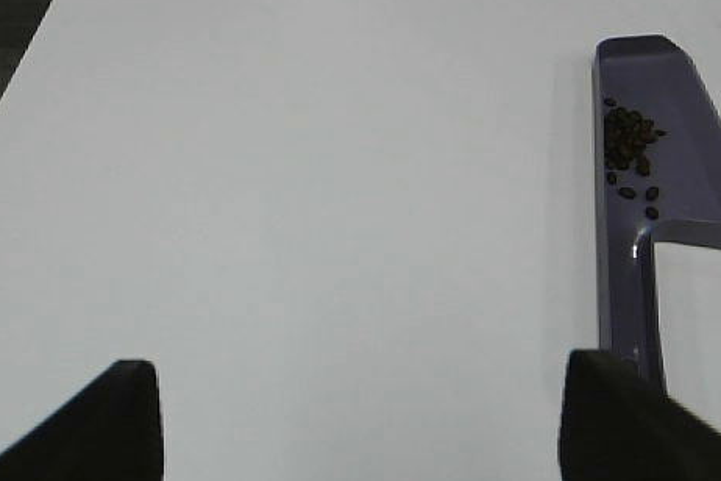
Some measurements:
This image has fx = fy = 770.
Distance from the jaw tips to the beans at 628,142 along the approach axis? Answer in a sentence.
Answer: Along where the gripper points, the separation between its tips and the beans at 628,142 is 39.8 cm.
In the left-right direction, how far is the beans at 628,142 from the fingers? Answer in a sentence.
Answer: In the left-right direction, the beans at 628,142 is displaced from the claw by 18.9 cm right.
